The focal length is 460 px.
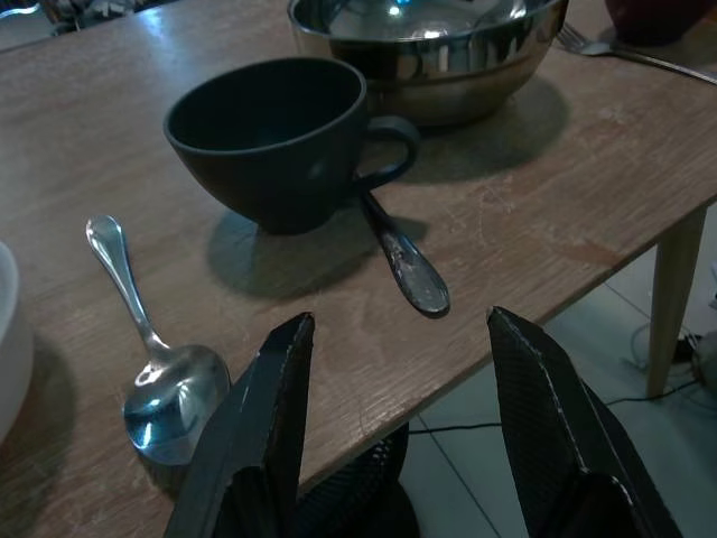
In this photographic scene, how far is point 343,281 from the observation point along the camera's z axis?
0.247 meters

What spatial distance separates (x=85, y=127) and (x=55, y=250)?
17.8 cm

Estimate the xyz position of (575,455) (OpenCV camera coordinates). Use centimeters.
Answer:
(3.1, 2.7, 6.6)

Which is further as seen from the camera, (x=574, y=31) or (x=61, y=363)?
(x=574, y=31)

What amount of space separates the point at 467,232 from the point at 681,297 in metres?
0.594

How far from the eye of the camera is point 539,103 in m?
0.344

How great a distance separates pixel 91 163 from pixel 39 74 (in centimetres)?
25.0

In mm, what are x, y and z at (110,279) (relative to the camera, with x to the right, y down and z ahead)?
(-150, 7, 268)

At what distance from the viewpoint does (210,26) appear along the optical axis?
56.3 cm

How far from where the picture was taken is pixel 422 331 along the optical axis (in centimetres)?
22.0

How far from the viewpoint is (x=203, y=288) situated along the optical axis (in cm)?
25.4

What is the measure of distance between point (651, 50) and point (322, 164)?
12.85 inches

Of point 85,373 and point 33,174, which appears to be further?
point 33,174

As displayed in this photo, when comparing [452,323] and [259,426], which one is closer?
[259,426]

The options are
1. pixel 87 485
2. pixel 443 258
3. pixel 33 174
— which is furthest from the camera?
pixel 33 174

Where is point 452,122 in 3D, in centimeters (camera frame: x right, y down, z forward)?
(6.2, -10.2, 31.9)

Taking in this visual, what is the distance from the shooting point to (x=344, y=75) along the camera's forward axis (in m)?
0.253

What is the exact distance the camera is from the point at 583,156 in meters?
0.295

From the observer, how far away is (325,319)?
23.1cm

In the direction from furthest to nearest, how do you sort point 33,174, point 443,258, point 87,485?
point 33,174
point 443,258
point 87,485

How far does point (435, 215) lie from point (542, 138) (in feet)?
0.354

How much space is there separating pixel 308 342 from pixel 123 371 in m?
0.164

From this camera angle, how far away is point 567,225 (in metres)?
0.254
